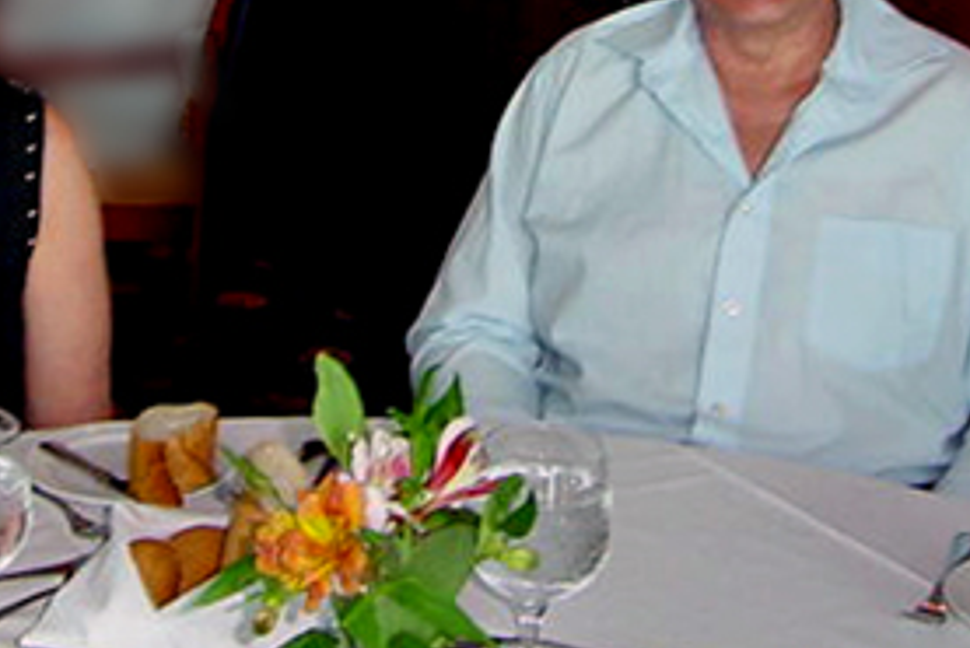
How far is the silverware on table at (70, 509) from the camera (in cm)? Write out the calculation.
Opposite edges: (30, 488), (106, 537)
True span parallel to the image plane ≈ 6.0 cm
Apparent span = √((106 − 30)² + (537 − 488)²) = 90 px
Focal length ≈ 2180 px
Distance = focal length × true span ÷ apparent span = 2180 × 6.0 ÷ 90 = 145.3 cm
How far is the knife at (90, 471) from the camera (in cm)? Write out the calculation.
Opposite edges: (40, 440), (130, 492)
True span parallel to the image plane ≈ 7.4 cm
Apparent span = √((130 − 40)² + (492 − 440)²) = 104 px
Distance = focal length × true span ÷ apparent span = 2180 × 7.4 ÷ 104 = 155.1 cm
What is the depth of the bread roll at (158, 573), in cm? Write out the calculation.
Opposite edges: (145, 539), (172, 602)
True span parallel to the image plane ≈ 4.0 cm
Apparent span = √((172 − 145)² + (602 − 539)²) = 69 px
Distance = focal length × true span ÷ apparent span = 2180 × 4.0 ÷ 69 = 126.4 cm
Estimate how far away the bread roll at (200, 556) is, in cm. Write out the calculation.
Opposite edges: (194, 525), (194, 589)
True span parallel to the image plane ≈ 3.8 cm
Apparent span = 589 − 525 = 64 px
Distance = focal length × true span ÷ apparent span = 2180 × 3.8 ÷ 64 = 129.4 cm
